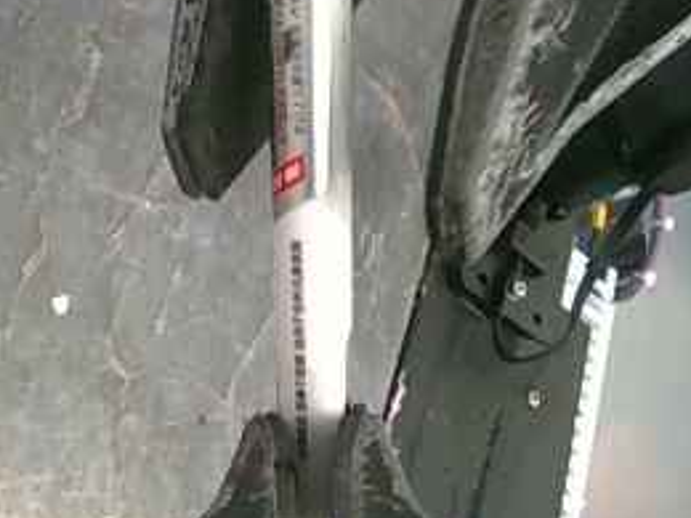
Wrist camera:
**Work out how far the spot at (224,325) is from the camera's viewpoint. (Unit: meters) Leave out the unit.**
0.417

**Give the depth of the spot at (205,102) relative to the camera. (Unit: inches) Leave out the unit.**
5.2

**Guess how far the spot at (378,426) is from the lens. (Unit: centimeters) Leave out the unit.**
13.7

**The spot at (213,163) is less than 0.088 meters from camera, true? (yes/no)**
no

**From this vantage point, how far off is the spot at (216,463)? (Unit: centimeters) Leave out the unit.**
39.6

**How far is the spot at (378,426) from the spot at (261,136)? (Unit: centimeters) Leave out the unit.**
4.3

